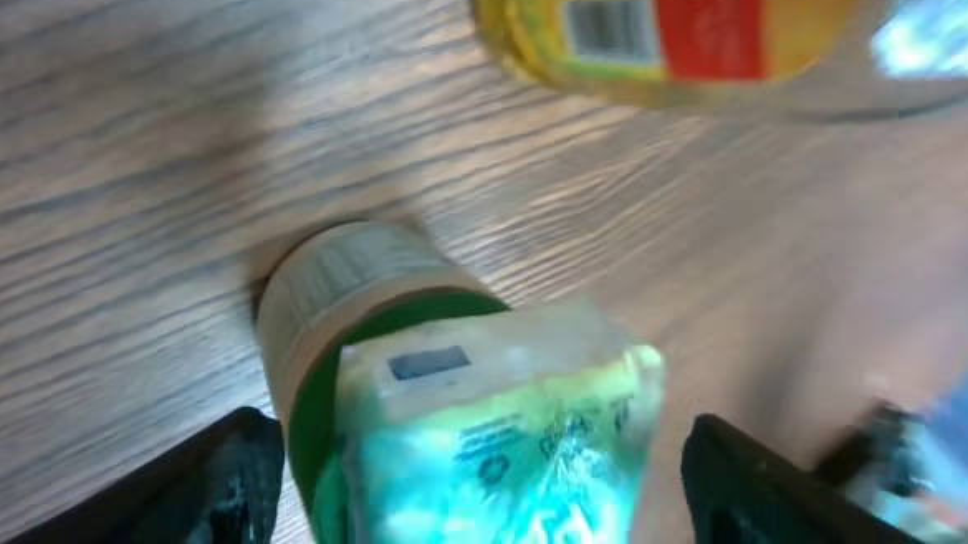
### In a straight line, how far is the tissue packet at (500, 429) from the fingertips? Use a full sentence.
The straight-line distance between the gripper tips and the tissue packet at (500, 429) is 22mm.

